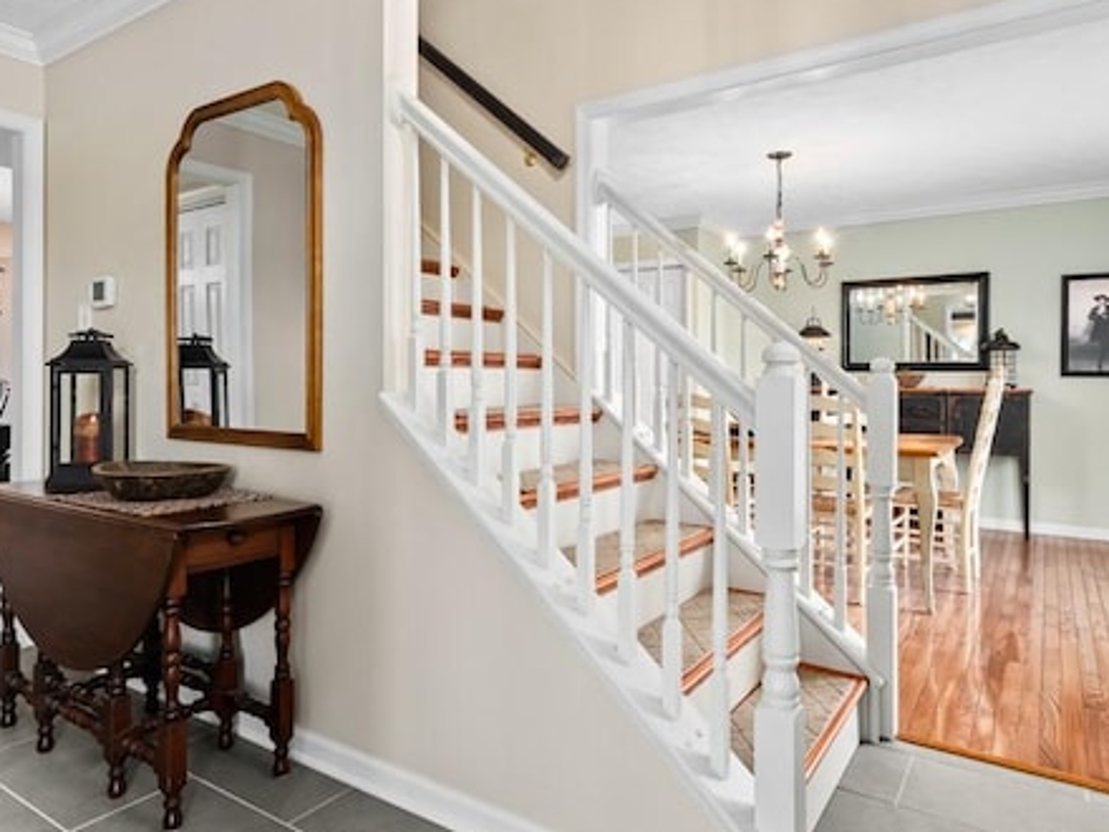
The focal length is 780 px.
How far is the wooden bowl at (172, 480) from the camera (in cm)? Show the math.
Edges: (94, 475), (233, 475)
Actual size ≈ 36.9 cm
Size in the image = 233 - 94 = 139 px
Distance = focal length · actual size / size in the image = 780 · 36.9 / 139 = 207.1 cm
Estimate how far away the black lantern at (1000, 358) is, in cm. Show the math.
Edges: (1007, 333), (1002, 381)
Actual size ≈ 34.6 cm
Size in the image = √((1007 - 1002)² + (381 - 333)²) = 48 px
Distance = focal length · actual size / size in the image = 780 · 34.6 / 48 = 562.2 cm
